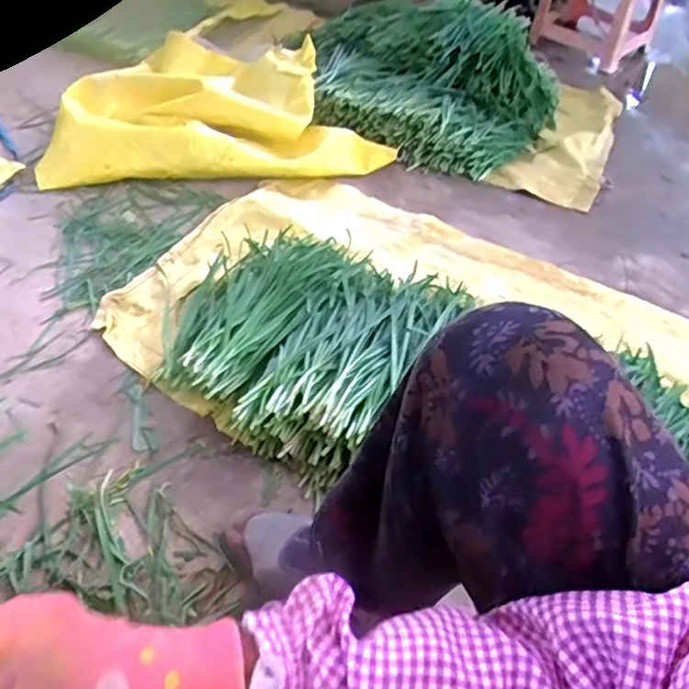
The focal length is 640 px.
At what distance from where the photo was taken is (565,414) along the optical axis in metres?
0.320

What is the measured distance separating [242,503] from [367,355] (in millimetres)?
237

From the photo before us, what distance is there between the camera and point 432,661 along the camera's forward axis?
28.1 cm

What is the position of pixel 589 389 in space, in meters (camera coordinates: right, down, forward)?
(0.124, 0.023, 0.325)

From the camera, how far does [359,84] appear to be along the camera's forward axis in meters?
1.324

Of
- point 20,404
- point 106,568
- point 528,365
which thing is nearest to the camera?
point 528,365

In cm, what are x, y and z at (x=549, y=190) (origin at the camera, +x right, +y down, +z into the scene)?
(40.5, -30.3, 126.6)

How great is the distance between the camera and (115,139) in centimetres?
112.0

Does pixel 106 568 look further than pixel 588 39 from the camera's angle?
No

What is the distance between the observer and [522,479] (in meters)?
0.328

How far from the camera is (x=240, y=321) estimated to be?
873mm

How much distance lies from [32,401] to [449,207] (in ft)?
2.620

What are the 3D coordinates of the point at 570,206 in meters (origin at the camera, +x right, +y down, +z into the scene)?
(0.435, -0.266, 1.238)

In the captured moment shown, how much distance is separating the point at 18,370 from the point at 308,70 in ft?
2.837

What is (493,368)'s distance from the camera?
0.328 m

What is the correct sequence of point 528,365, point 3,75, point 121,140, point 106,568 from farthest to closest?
1. point 3,75
2. point 121,140
3. point 106,568
4. point 528,365

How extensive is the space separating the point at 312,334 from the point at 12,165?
2.428 feet

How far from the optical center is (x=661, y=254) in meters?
1.168

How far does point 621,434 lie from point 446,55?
1206 millimetres

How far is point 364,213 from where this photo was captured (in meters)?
1.195

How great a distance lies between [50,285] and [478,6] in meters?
1.120

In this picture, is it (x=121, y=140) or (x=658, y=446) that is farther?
(x=121, y=140)

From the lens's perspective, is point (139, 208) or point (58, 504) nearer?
point (58, 504)
